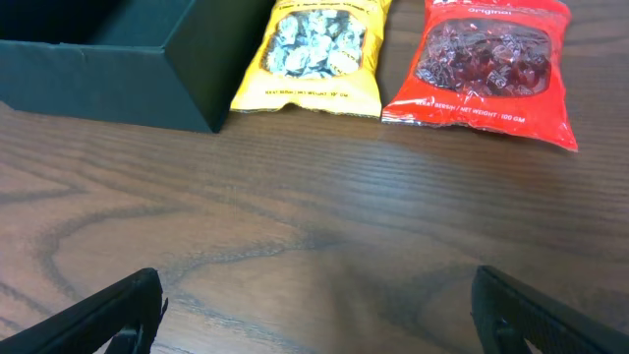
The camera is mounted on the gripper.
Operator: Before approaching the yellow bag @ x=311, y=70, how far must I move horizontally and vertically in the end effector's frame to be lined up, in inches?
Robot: left: 0.1 inches, up: 1.7 inches
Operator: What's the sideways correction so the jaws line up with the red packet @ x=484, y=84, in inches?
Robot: right: 4.2 inches
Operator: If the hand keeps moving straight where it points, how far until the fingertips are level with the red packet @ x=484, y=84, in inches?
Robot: approximately 5.3 inches
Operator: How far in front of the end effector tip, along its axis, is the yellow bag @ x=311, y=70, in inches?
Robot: approximately 6.8 inches
